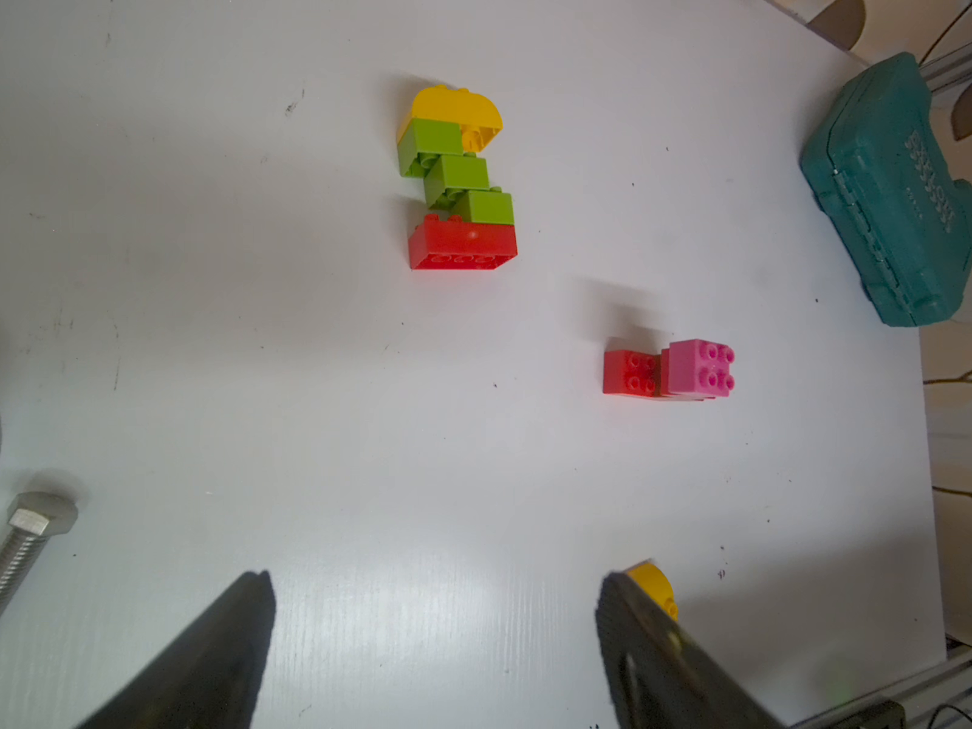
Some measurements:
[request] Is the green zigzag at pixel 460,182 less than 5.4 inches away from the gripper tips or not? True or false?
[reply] false
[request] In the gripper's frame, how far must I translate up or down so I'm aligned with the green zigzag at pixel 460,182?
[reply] up 2.7 inches
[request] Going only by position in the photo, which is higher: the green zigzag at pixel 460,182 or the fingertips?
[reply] the green zigzag at pixel 460,182
